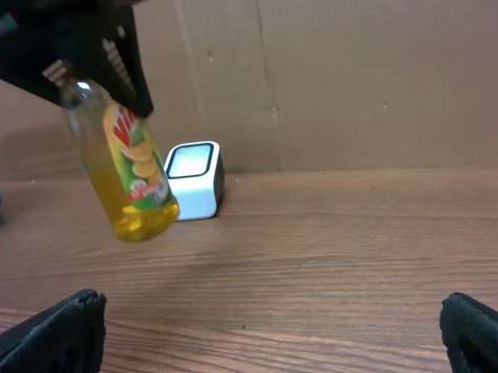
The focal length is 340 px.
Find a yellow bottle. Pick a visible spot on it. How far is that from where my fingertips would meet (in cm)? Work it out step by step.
Where the fingertips would meet: at (280, 308), depth ≈ 9.5 cm
Yellow bottle: at (112, 135), depth ≈ 24.4 cm
Ahead = object depth − fingertip depth = 24.4 − 9.5 = 14.9 cm
Right of the fingertips ≈ -12.3 cm
Down from the fingertips ≈ -7.1 cm
Total distance = √(ahead² + right² + down²) = √(14.9² + (-12.3)² + (-7.1)²) = 20.6 cm
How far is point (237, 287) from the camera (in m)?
0.38
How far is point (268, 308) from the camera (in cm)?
34.3
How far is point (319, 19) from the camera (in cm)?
52.9
